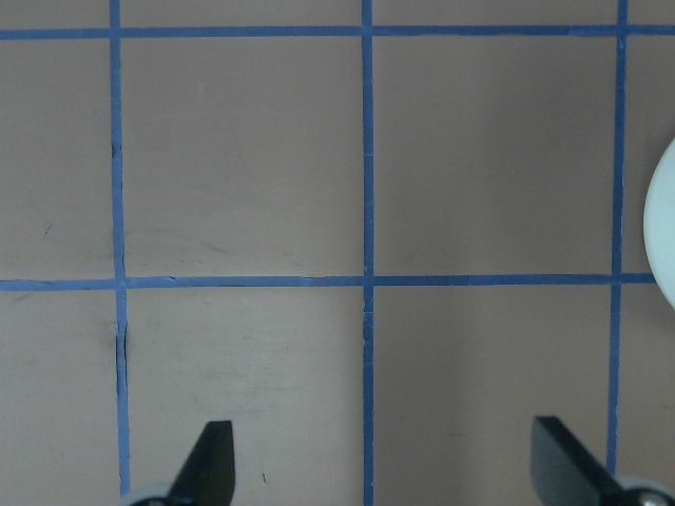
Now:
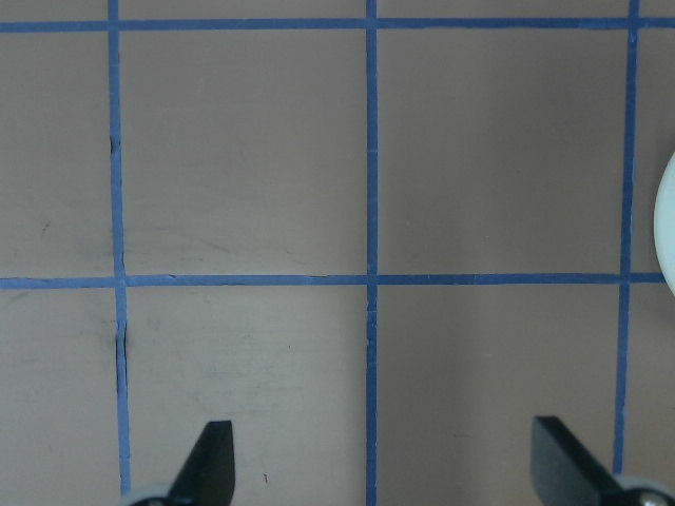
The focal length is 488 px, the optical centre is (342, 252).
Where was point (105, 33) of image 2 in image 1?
[107, 40]
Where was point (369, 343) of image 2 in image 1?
[366, 343]
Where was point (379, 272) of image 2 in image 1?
[375, 273]
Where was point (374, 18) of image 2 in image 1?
[370, 25]
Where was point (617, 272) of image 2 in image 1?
[608, 273]
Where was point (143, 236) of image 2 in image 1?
[144, 239]
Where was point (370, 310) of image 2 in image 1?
[367, 311]
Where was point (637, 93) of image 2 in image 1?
[626, 98]
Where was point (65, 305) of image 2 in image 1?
[66, 306]
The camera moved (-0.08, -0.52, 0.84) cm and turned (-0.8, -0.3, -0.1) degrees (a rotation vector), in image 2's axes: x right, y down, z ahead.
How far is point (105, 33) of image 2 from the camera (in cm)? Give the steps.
In image 1: (107, 40)
Lens distortion: small
With the camera's turn undone = (107, 40) rotated by (0.8, 0.3, 0.1) degrees = (109, 32)
Parallax in x = 109 - 105 = 4 px, too small to triangulate
Estimated depth: about 45.2 cm
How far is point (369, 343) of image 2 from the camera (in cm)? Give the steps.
In image 1: (366, 343)
Lens distortion: small
With the camera's turn undone = (366, 343) rotated by (0.8, 0.3, 0.1) degrees = (368, 336)
Parallax in y = 336 - 343 = -7 px, too small to triangulate
Estimated depth: about 46.7 cm
